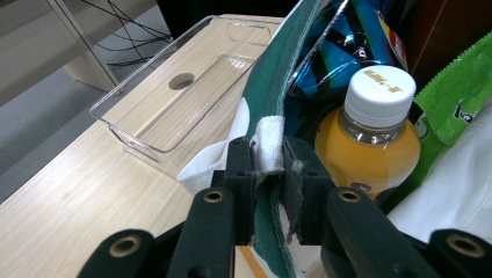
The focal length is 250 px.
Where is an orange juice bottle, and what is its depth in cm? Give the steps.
Location: (366, 141)
Edges: (341, 108), (416, 159)
Size in pixels = sqrt((416 - 341)**2 + (159 - 108)**2) = 91 px
Real size ~ 5.1 cm
Distance from the camera = focal length * real size / size in pixels = 250 * 5.1 / 91 = 14.0 cm
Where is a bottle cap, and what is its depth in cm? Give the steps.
Location: (382, 86)
Edges: (372, 127), (387, 66)
Size in pixels = sqrt((387 - 372)**2 + (127 - 66)**2) = 63 px
Real size ~ 3.3 cm
Distance from the camera = focal length * real size / size in pixels = 250 * 3.3 / 63 = 13.1 cm
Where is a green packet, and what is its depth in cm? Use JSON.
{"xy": [451, 99], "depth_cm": 15.0}
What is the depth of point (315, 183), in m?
0.076
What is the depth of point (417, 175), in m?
0.192
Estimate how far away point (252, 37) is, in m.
0.504
